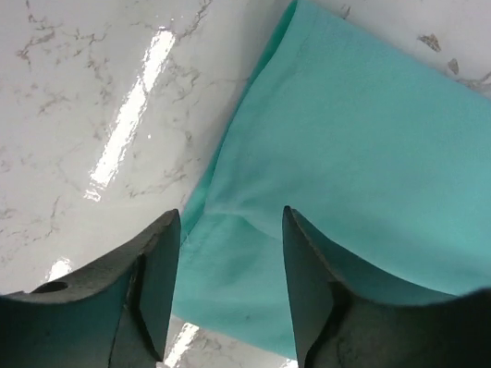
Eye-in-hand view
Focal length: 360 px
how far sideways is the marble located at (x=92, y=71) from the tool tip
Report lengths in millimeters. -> left: 74mm
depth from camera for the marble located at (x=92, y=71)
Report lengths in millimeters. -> 192mm
